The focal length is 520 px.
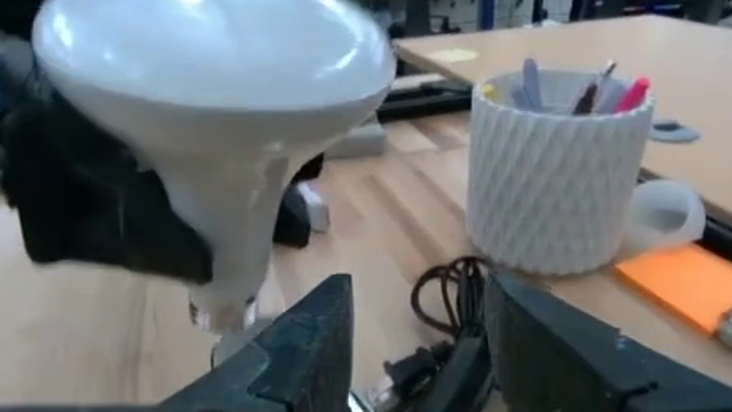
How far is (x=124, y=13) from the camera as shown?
4.93 inches

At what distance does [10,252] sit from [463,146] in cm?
44.9

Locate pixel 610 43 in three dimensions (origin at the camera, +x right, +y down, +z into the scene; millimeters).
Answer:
(499, -331, 1038)

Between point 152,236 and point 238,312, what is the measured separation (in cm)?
3.9

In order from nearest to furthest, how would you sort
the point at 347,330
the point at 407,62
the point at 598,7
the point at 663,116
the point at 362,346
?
the point at 347,330
the point at 362,346
the point at 663,116
the point at 407,62
the point at 598,7

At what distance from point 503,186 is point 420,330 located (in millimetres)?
111

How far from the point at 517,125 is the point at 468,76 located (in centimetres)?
57.1

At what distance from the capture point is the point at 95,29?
4.75 inches

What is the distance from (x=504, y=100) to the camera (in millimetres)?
382

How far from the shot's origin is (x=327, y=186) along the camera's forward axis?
51.3cm

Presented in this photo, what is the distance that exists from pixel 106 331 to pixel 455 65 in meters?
0.759

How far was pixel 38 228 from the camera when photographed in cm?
17.6

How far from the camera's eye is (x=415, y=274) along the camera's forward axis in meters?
0.377

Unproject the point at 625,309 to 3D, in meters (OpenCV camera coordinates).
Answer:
(0.171, 0.069, 0.334)

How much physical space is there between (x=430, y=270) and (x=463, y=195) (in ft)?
0.502

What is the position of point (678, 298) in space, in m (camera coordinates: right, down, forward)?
(0.206, 0.061, 0.332)

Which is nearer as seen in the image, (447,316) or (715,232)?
(447,316)

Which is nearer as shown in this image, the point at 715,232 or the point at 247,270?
the point at 247,270

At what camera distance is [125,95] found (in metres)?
0.111

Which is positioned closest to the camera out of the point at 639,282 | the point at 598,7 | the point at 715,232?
the point at 639,282

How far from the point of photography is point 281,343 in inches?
2.89

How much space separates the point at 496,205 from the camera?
1.174ft

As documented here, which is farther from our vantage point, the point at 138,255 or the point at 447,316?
the point at 447,316
